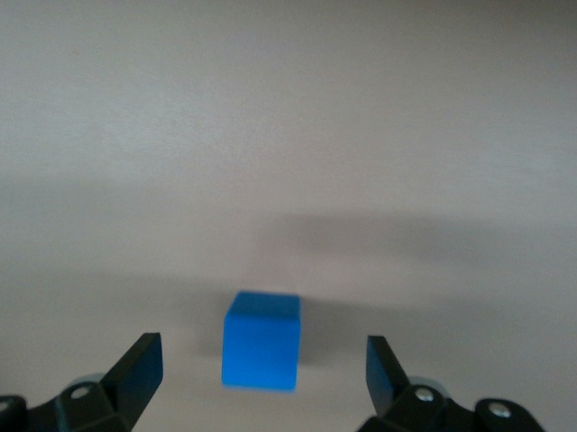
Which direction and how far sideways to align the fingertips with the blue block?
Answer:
0.3 inches to the left
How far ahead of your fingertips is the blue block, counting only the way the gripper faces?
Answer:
2.1 inches
